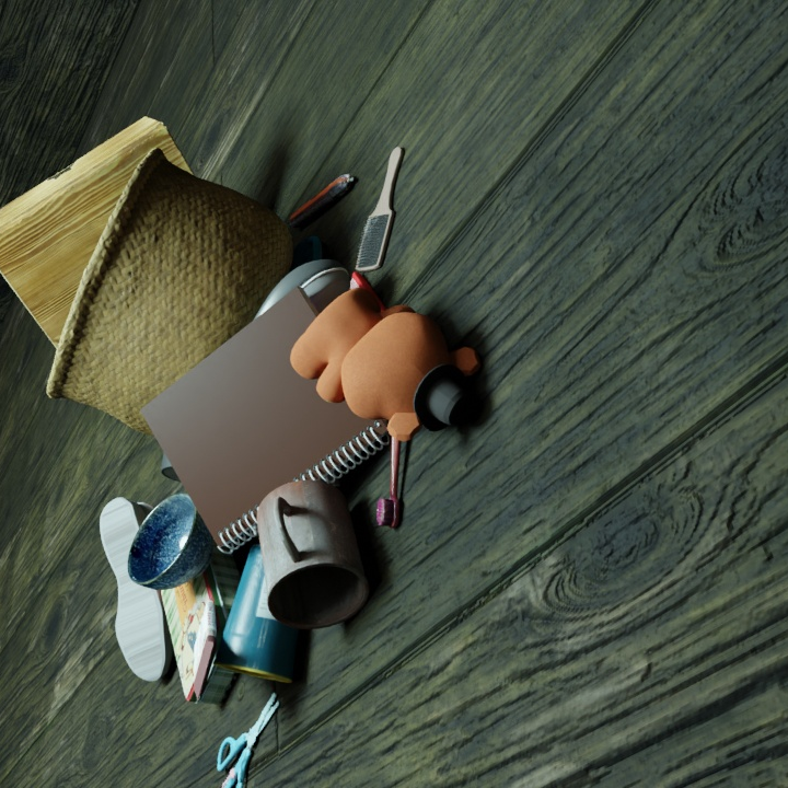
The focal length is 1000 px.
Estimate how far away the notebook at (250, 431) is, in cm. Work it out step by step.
Edges: (145, 418), (336, 297)
True size across the line of sight ≈ 21.7 cm
Size in the image = √((336 − 145)² + (418 − 297)²) = 226 px
Depth = focal length × true size / size in the image = 1000 × 21.7 / 226 = 96.0 cm
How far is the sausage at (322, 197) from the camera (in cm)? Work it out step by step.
Edges: (290, 227), (355, 176)
True size across the line of sight ≈ 9.8 cm
Size in the image = √((355 − 290)² + (227 − 176)²) = 83 px
Depth = focal length × true size / size in the image = 1000 × 9.8 / 83 = 118.1 cm
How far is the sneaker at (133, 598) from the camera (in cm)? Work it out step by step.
Edges: (121, 496), (145, 681)
True size across the line of sight ≈ 24.3 cm
Size in the image = √((145 − 121)² + (681 − 496)²) = 187 px
Depth = focal length × true size / size in the image = 1000 × 24.3 / 187 = 129.9 cm
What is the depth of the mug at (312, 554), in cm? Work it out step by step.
Edges: (310, 480), (310, 630)
True size across the line of sight ≈ 13.4 cm
Size in the image = 630 − 480 = 150 px
Depth = focal length × true size / size in the image = 1000 × 13.4 / 150 = 89.3 cm
